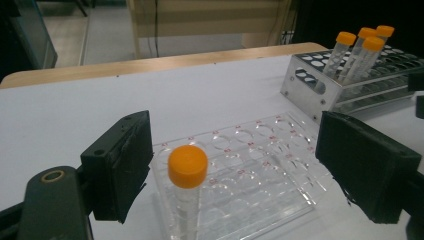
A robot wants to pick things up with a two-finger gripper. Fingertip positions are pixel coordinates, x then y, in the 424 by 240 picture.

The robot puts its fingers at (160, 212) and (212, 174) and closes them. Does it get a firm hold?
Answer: Yes

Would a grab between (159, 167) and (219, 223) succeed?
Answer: Yes

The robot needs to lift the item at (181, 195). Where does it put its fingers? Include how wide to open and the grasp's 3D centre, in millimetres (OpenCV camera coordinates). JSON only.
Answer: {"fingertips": [[150, 193], [223, 190]], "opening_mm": 43, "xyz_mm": [-14, 43, 130]}

